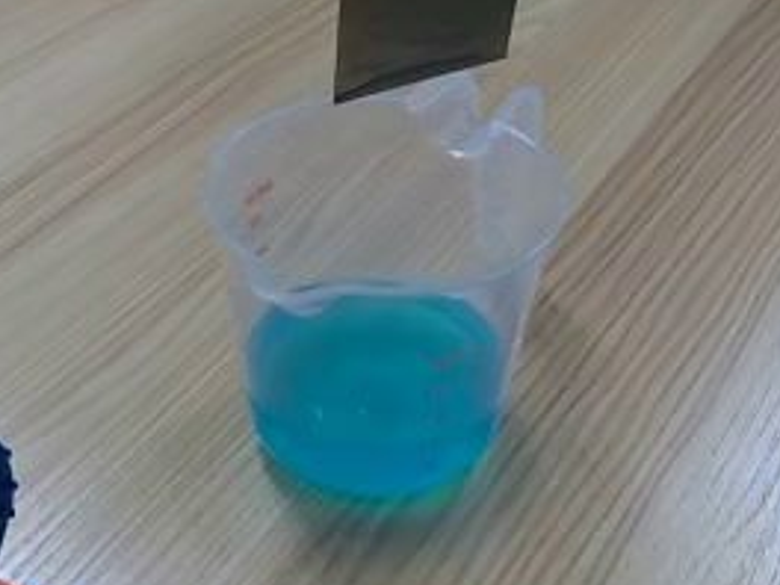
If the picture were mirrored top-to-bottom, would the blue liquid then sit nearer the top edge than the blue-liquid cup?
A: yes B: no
A
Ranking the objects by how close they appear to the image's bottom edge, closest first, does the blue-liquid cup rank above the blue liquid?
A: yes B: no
B
